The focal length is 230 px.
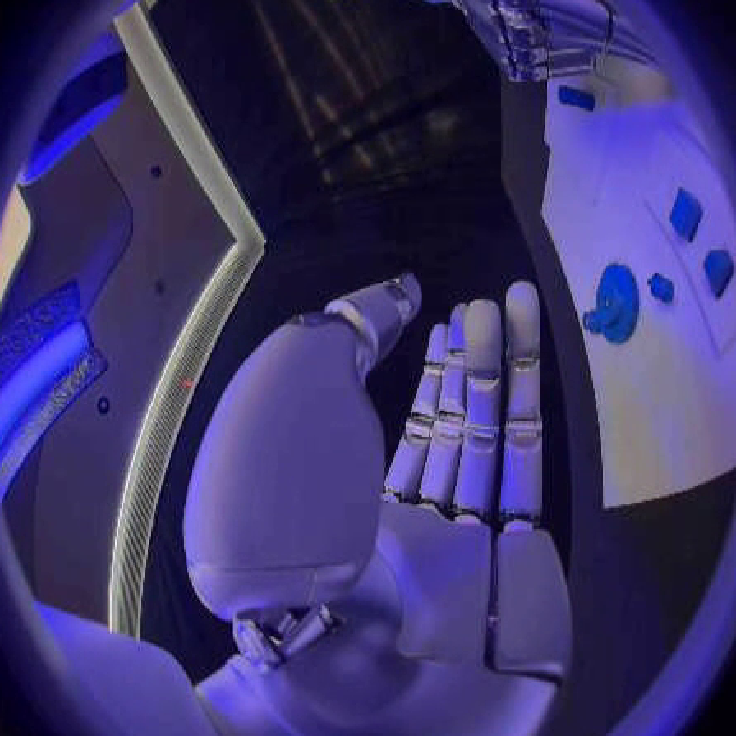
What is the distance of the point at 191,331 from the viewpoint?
1.215 m

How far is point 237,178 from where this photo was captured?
1.346 meters

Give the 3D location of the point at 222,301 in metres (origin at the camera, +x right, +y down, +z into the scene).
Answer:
(-1.035, -0.381, 1.362)

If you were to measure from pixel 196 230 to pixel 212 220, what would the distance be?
0.141m

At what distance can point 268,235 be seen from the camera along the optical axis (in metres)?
1.590

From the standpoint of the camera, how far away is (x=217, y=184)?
1.251m

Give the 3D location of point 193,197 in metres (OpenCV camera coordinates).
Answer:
(-1.252, -0.973, 1.121)

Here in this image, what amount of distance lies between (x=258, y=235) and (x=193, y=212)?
0.540 m

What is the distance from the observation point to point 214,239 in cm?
130.1

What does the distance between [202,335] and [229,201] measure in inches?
33.76

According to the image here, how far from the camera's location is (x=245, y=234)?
57.44 inches

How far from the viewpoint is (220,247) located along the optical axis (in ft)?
4.424

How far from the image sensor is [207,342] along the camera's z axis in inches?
50.99
